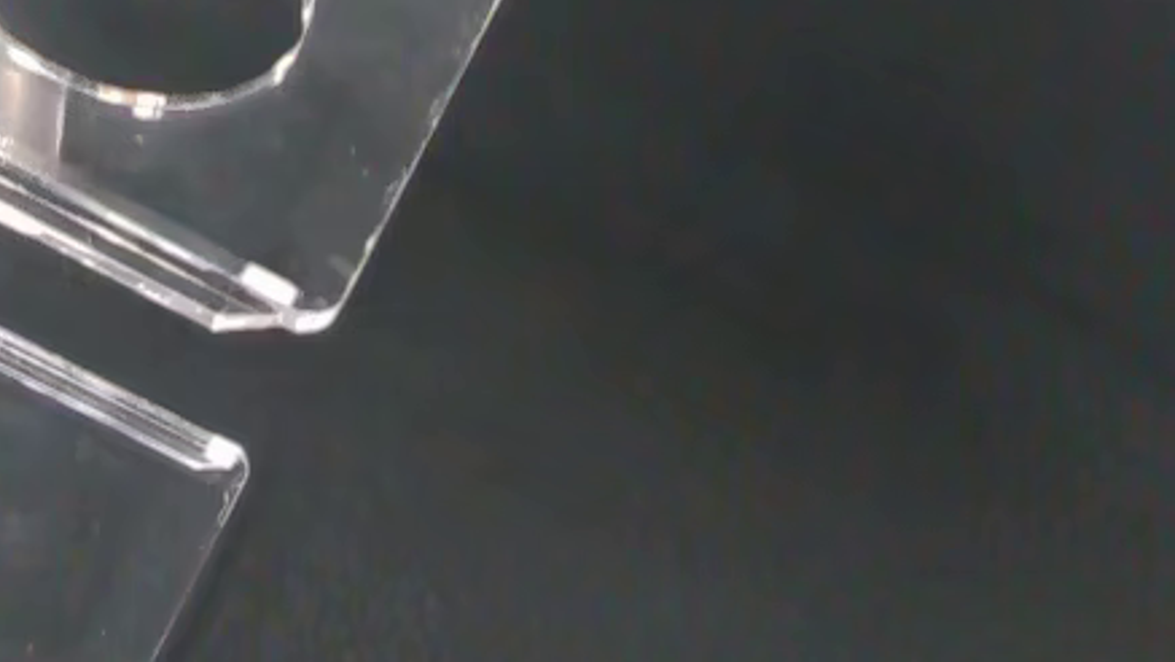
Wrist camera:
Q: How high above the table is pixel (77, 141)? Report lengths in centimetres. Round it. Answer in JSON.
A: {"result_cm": 18}
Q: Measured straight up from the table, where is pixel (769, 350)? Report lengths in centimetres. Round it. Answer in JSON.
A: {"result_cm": 0}
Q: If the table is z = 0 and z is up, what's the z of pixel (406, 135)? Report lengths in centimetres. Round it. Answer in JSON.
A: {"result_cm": 19}
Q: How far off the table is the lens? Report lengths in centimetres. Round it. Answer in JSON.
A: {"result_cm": 34}
